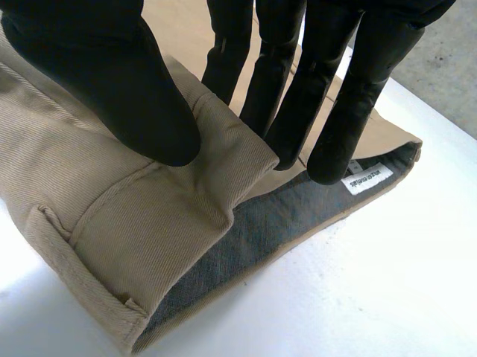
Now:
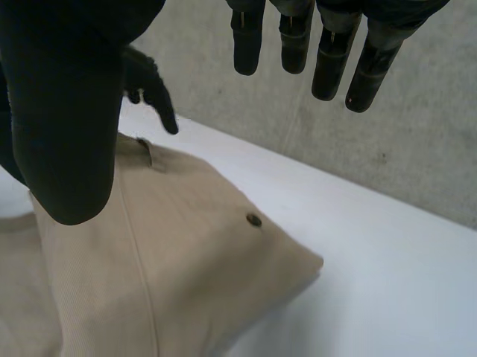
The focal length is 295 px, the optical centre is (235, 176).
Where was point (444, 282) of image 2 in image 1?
[457, 169]
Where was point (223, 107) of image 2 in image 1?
out of view
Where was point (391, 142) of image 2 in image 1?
[456, 45]
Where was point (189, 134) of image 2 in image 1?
out of view
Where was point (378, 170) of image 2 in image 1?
[428, 73]
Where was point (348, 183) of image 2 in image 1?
[392, 79]
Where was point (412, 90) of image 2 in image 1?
out of view
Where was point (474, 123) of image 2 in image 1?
out of view
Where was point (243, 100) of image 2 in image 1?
out of view
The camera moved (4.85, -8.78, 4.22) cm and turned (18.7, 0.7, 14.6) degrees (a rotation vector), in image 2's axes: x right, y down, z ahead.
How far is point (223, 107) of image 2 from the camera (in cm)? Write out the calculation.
Match in image 1: out of view, so can't triangulate
Depth by eye ≈ 77.0 cm
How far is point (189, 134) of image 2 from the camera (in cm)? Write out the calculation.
Match in image 1: out of view, so can't triangulate
Depth by eye ≈ 71.7 cm
